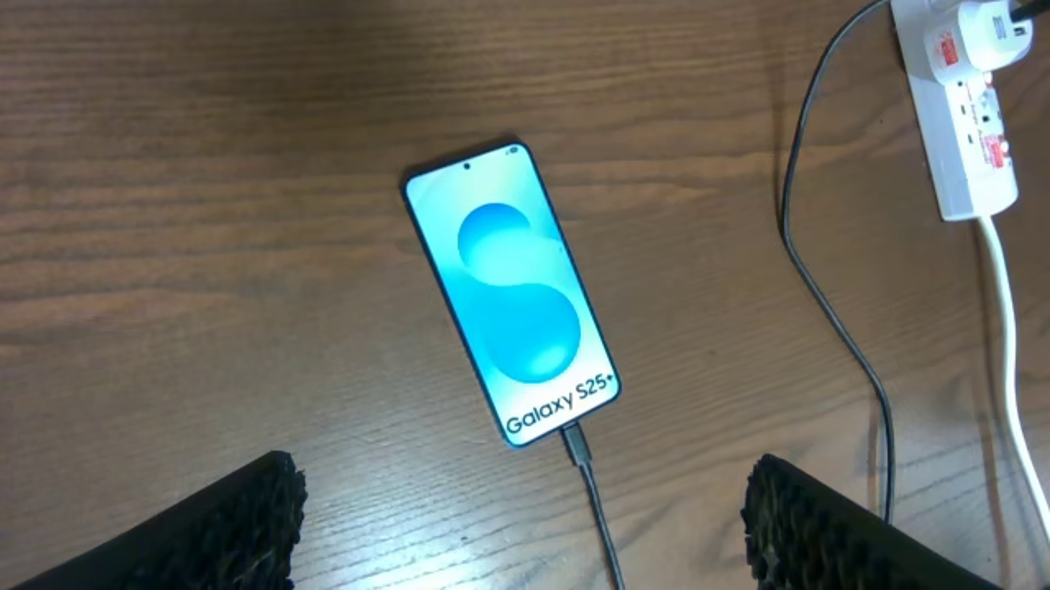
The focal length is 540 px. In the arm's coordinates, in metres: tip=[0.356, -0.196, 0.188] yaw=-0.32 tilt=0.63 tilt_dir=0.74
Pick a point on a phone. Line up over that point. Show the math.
Phone: at (476, 194)
Spot straight below the gripper: (399, 387)
Offset right in the picture ≈ 0.036 m
Offset up in the picture ≈ 0.104 m
Picture right, in the arm's axes = (cos(yaw), sin(yaw)) = (cos(-0.32), sin(-0.32)) = (0.949, -0.315)
Picture up, in the arm's axes = (-sin(yaw), cos(yaw)) = (0.315, 0.949)
Move = offset right · picture right + offset up · picture up = 0.036 · (0.949, -0.315) + 0.104 · (0.315, 0.949) = (0.067, 0.087) m
Goal = tip + move = (0.356, -0.196) + (0.067, 0.087) = (0.423, -0.109) m
Distance to move = √(0.067² + 0.087²) = 0.110 m
Lined up to begin with (within 0.02 m)? 0.110 ≥ 0.02, so no
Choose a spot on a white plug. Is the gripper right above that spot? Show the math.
White plug: at (960, 38)
Spot straight below the gripper: (399, 387)
Offset right in the picture ≈ 0.354 m
Offset up in the picture ≈ 0.231 m
Picture right, in the arm's axes = (cos(yaw), sin(yaw)) = (cos(-0.32), sin(-0.32)) = (0.949, -0.315)
Picture up, in the arm's axes = (-sin(yaw), cos(yaw)) = (0.315, 0.949)
Move = offset right · picture right + offset up · picture up = 0.354 · (0.949, -0.315) + 0.231 · (0.315, 0.949) = (0.409, 0.108) m
Goal = tip + move = (0.356, -0.196) + (0.409, 0.108) = (0.765, -0.088) m
Distance to move = √(0.409² + 0.108²) = 0.423 m
Lined up (within 0.02 m)? 0.423 ≥ 0.02, so no
